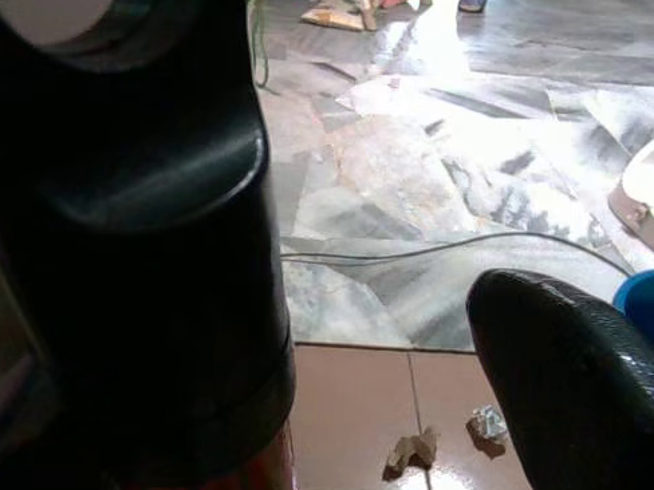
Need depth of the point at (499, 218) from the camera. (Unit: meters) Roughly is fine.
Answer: 1.32 meters, roughly.
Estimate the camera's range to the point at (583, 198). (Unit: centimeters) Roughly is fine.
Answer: It's about 141 centimeters away.
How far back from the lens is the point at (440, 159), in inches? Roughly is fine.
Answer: Looks like 59 inches.
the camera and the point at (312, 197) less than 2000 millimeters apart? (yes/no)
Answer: Yes.
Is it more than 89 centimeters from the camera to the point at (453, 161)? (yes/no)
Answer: Yes.
